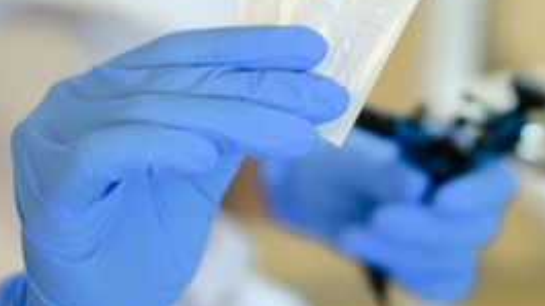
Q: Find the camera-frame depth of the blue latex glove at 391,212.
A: 95.6 centimetres.
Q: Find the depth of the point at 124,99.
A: 76.1 centimetres.
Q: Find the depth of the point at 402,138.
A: 96.8 centimetres.
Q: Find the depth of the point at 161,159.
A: 75.0 centimetres.
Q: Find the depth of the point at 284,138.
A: 76.6 centimetres.
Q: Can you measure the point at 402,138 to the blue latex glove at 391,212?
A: 3.8 centimetres.
